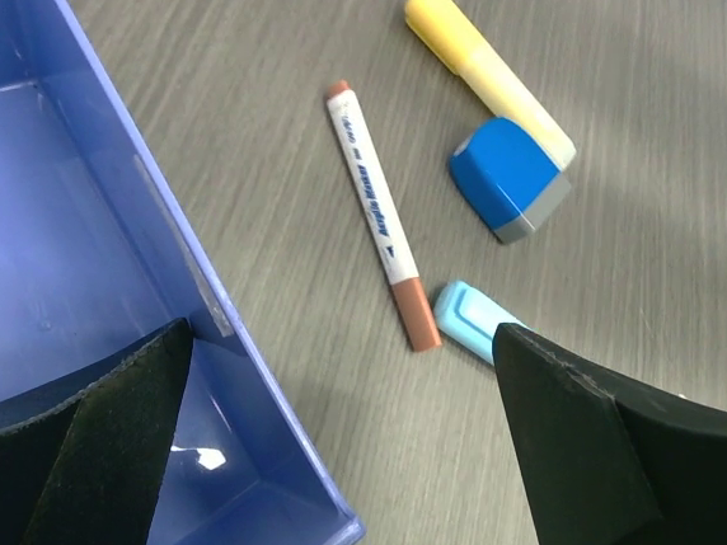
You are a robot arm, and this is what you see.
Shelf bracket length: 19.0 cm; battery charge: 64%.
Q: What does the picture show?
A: A gripper's two dark fingers are above a table with a blue bin, a white and brown marker, a yellow pen-like object, a blue and grey object and a light blue object.
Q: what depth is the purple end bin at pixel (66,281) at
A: around 15.7 centimeters
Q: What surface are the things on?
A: They are on a grey-brown surface with a wood-like grain.
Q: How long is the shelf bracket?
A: The shelf bracket is 19.0 cm long.
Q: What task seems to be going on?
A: Probably sorting stationery into a bin.
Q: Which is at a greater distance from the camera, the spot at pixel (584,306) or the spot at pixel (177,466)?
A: the spot at pixel (584,306)
